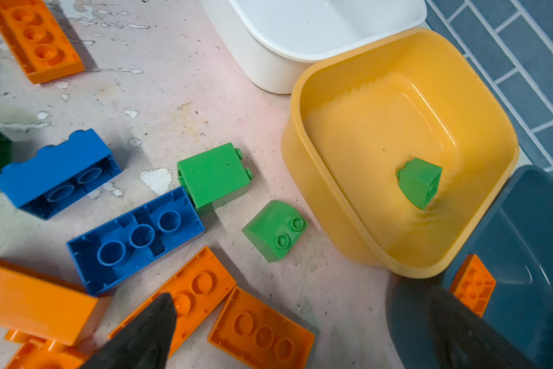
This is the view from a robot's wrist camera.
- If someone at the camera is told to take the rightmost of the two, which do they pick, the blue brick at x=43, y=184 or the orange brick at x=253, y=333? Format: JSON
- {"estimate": "the orange brick"}
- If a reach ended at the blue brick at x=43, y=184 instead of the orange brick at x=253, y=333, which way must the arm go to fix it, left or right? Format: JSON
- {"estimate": "right"}
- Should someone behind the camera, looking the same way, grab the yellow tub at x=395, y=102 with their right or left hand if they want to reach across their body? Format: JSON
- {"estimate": "left"}
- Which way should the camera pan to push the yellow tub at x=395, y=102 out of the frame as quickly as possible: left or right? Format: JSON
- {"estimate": "left"}
